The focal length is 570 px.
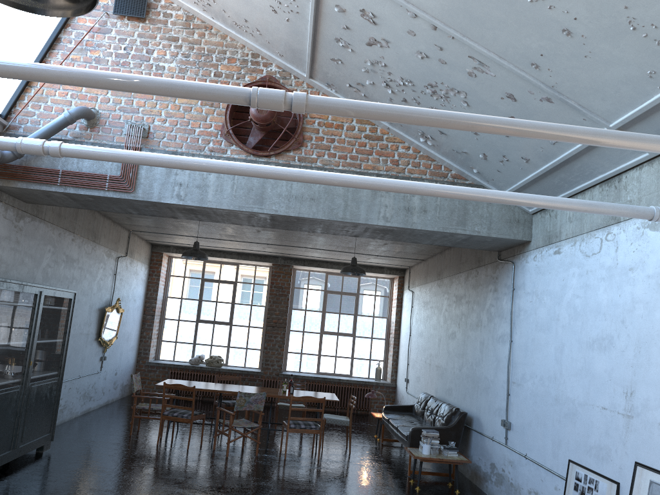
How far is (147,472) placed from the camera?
24.5 ft

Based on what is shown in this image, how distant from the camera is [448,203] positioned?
24.0 ft

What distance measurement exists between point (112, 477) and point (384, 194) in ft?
16.1

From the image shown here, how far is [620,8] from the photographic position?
12.2ft

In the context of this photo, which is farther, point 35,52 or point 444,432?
point 444,432

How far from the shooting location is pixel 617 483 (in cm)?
496

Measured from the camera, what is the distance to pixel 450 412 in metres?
8.95

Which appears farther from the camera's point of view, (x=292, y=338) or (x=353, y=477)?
(x=292, y=338)

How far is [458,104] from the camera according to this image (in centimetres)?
595

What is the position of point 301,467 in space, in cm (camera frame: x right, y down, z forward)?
(-42, 328, 853)

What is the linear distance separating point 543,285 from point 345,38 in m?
3.68

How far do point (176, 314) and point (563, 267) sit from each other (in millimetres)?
11779

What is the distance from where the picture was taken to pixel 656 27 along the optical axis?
370 centimetres

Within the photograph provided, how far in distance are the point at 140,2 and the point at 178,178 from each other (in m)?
2.42

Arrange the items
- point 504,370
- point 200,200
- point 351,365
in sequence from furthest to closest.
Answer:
point 351,365 > point 504,370 > point 200,200

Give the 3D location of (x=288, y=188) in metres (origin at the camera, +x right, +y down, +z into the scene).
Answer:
(-0.52, -0.74, 7.20)

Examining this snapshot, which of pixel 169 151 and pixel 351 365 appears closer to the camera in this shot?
pixel 169 151

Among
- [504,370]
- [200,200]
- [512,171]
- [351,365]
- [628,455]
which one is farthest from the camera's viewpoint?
[351,365]

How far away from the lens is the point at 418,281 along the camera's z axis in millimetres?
13733

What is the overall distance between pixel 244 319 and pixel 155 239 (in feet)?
11.2

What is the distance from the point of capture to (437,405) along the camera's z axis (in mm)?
9742

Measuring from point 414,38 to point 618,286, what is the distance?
2.97 metres

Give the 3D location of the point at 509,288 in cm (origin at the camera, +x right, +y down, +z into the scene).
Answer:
(249, 57, 792)
